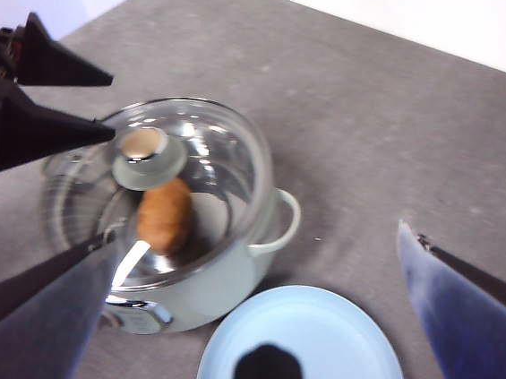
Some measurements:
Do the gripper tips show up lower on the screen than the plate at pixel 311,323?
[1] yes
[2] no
[2] no
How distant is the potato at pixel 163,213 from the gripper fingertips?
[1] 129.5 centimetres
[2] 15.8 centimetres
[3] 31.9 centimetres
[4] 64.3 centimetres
[3] 31.9 centimetres
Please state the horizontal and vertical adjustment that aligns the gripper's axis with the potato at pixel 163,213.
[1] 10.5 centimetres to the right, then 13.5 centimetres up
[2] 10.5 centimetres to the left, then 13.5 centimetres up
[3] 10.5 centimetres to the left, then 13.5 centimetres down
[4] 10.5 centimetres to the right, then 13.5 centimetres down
[3] 10.5 centimetres to the left, then 13.5 centimetres down
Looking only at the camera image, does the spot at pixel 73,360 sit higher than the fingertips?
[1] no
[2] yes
[1] no
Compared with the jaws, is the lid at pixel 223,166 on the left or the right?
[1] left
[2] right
[1] left
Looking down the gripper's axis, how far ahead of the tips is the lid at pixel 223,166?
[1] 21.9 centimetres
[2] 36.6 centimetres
[2] 36.6 centimetres
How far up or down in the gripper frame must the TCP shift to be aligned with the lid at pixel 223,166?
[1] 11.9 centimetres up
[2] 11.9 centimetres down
[2] 11.9 centimetres down
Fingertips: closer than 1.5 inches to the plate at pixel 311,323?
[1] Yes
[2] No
[2] No
